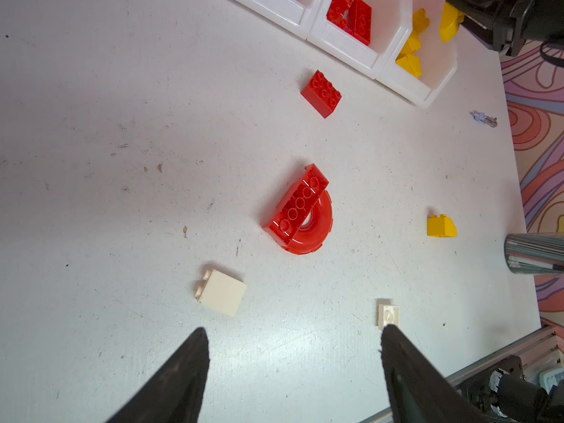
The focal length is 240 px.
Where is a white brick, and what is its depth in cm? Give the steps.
Pixel: (222, 297)
Endpoints: (199, 283), (241, 301)
Span in pixels = sqrt((241 - 199)^2 + (301 - 283)^2) = 46 px
Actual span: about 4.4 cm
Depth = focal length * actual span / span in pixels = 240 * 4.4 / 46 = 23.0 cm
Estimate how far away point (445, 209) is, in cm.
44.0
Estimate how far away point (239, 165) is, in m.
0.271
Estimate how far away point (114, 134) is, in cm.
22.0
